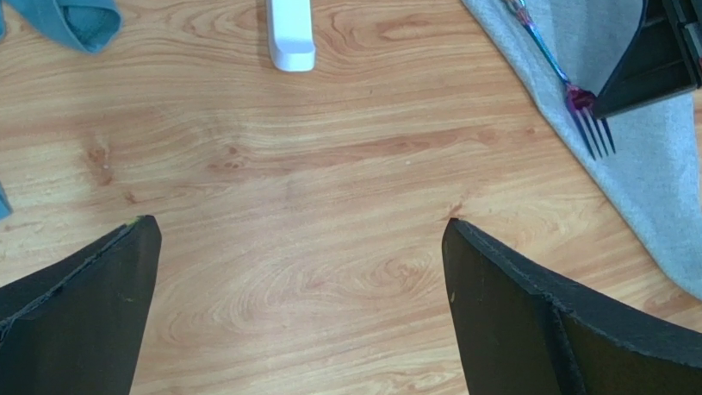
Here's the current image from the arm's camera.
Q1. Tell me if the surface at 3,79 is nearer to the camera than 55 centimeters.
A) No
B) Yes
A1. B

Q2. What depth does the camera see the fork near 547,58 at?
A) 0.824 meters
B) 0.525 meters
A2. B

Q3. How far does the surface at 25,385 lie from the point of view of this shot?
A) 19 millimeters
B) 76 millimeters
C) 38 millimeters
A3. B

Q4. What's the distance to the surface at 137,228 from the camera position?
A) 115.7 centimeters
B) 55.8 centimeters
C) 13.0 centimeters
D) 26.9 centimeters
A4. C

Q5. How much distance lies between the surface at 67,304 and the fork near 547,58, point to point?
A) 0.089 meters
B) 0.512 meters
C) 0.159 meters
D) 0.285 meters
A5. B

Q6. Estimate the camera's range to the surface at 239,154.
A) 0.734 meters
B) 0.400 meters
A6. B

